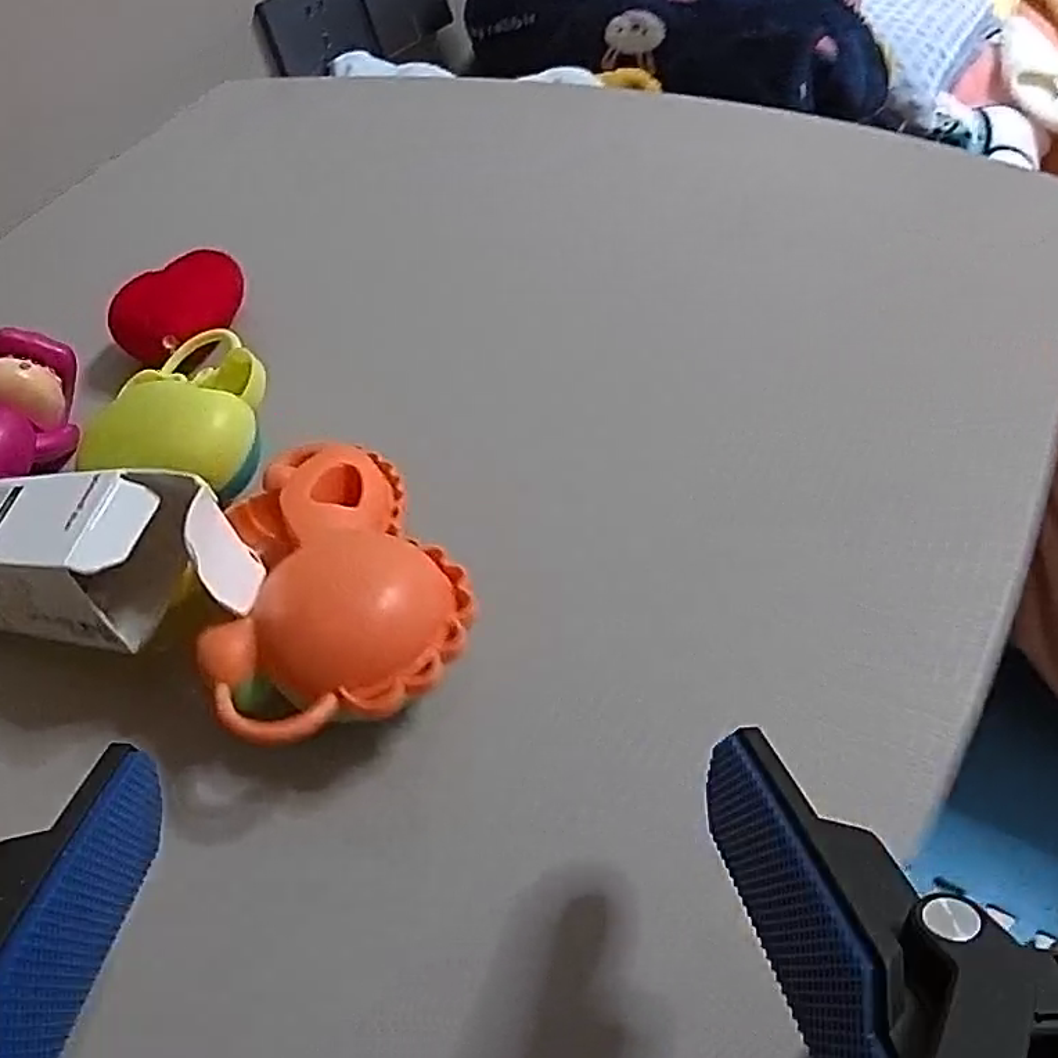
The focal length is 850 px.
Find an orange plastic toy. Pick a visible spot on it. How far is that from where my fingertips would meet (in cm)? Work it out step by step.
Where the fingertips would meet: pixel (442, 763), depth ≈ 12.9 cm
Orange plastic toy: pixel (356, 623), depth ≈ 15.1 cm
Ahead = object depth − fingertip depth = 15.1 − 12.9 = 2.2 cm
Right of the fingertips ≈ -1.5 cm
Down from the fingertips ≈ -2.0 cm
Straight-line distance = √(ahead² + right² + down²) = √(2.2² + (-1.5)² + (-2.0)²) = 3.3 cm
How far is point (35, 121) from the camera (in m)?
0.415
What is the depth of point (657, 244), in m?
0.249
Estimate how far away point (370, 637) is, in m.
0.150
